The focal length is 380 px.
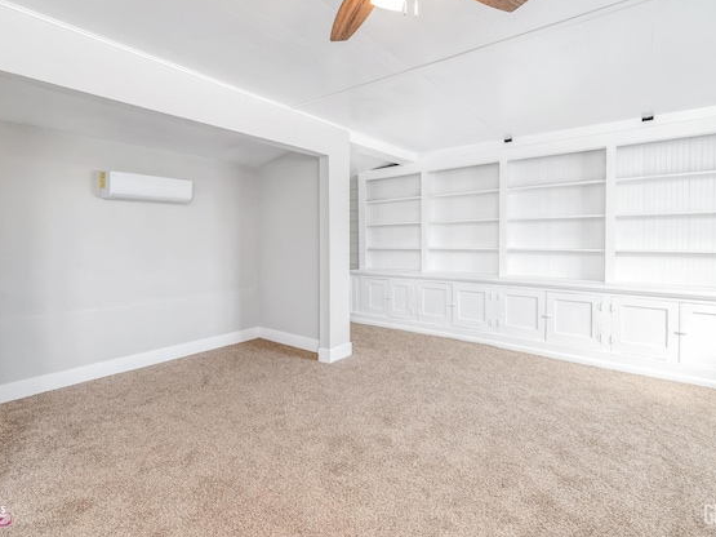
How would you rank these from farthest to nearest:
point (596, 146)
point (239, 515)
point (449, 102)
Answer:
point (596, 146)
point (449, 102)
point (239, 515)

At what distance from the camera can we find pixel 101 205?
3379 millimetres

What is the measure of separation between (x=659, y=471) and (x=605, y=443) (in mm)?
307

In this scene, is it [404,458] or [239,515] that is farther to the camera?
[404,458]

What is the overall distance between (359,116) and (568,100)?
5.98ft

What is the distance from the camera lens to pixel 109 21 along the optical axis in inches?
77.9

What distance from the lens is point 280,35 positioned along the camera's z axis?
2188 millimetres

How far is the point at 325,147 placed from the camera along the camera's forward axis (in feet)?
12.4

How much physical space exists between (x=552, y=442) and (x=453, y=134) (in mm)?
3288

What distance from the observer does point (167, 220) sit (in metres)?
3.89

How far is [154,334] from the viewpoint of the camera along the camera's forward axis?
3.81 meters

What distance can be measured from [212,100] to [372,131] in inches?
75.2

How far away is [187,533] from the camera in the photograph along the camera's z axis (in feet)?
5.19

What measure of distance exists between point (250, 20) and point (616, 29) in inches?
81.0

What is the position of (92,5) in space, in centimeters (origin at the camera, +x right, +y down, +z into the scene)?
(-133, -131, 185)

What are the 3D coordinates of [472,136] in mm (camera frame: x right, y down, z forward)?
(1322, -1532, 4484)

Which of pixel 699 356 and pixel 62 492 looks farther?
pixel 699 356

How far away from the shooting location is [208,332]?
431 cm

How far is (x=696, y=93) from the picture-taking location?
325 cm

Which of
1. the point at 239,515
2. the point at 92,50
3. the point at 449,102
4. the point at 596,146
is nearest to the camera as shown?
the point at 239,515

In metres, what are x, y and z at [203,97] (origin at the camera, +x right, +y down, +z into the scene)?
(-1.10, -1.21, 2.66)

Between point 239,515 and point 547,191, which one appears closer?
point 239,515

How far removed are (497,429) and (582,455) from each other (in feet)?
1.57
